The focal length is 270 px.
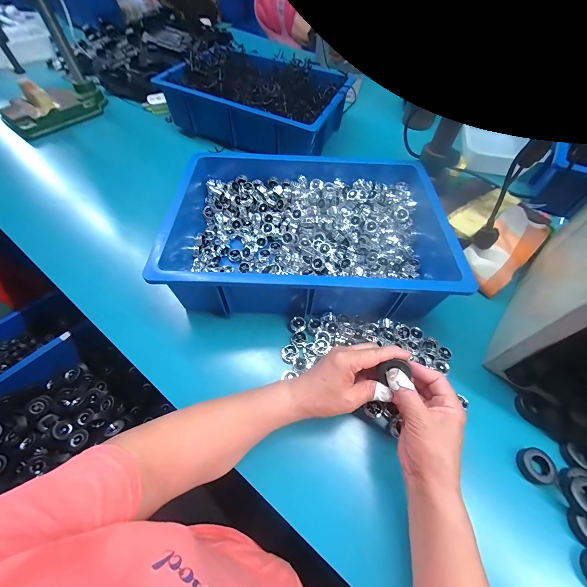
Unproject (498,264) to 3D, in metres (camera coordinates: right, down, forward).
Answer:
(0.365, -0.052, 0.479)

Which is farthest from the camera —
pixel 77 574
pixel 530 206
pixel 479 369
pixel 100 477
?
pixel 530 206

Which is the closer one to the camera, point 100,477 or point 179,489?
point 100,477

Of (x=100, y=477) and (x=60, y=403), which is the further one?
(x=60, y=403)

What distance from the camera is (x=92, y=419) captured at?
21.27 inches

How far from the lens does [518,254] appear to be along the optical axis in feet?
1.613

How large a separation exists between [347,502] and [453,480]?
0.150m

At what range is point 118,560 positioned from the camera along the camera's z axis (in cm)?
19.2

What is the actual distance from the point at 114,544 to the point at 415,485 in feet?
0.876

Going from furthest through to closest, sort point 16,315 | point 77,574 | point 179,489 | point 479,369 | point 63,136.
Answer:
point 16,315
point 63,136
point 479,369
point 179,489
point 77,574

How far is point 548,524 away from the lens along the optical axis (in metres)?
0.321

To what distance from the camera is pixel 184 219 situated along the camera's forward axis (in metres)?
0.539

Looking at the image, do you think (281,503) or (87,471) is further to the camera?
(281,503)

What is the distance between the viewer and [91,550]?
0.186 meters

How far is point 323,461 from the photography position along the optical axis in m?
0.373

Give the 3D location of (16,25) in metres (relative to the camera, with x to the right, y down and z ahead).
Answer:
(-1.259, -1.220, 1.226)

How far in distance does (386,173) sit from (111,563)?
0.657 metres

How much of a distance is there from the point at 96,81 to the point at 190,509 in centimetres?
125.8

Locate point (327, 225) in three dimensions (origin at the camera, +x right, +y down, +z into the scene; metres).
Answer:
(0.062, -0.125, 0.495)

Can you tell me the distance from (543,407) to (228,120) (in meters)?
0.851

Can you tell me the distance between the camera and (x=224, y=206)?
539 mm

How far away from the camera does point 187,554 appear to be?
0.229 meters

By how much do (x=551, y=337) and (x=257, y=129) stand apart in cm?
70.7
